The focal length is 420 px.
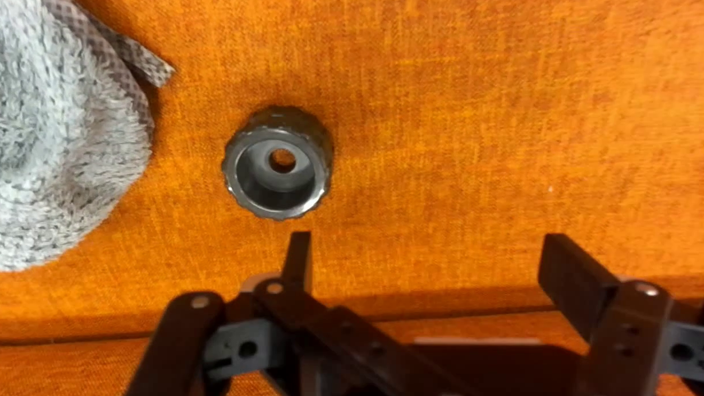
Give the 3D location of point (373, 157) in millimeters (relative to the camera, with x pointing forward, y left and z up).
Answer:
(250, -13, 24)

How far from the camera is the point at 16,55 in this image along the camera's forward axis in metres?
0.18

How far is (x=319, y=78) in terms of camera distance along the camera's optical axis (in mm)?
230

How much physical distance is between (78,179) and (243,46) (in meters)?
0.11

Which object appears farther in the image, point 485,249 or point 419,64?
point 485,249

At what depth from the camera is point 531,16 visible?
211 millimetres

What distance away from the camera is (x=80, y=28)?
189mm

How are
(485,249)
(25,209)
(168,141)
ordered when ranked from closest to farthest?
(25,209) < (168,141) < (485,249)

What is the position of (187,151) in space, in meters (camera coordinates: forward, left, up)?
(0.253, 0.099, 0.028)

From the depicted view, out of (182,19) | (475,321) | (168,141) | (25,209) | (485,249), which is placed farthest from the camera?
(475,321)

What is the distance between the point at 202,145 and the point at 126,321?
6.55 inches

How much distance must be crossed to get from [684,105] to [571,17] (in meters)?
0.08

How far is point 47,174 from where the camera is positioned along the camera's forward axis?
0.19m

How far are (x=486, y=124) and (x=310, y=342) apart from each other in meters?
0.18

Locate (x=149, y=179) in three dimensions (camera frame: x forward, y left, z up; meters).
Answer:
(0.263, 0.127, 0.012)

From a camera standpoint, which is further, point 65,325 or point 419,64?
point 65,325

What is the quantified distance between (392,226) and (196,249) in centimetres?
13.4

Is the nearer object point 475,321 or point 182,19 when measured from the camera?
point 182,19

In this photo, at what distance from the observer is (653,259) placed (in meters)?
0.28

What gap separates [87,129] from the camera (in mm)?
193

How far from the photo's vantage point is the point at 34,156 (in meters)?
0.19

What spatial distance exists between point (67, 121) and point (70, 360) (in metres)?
0.22

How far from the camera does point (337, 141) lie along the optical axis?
0.25 m
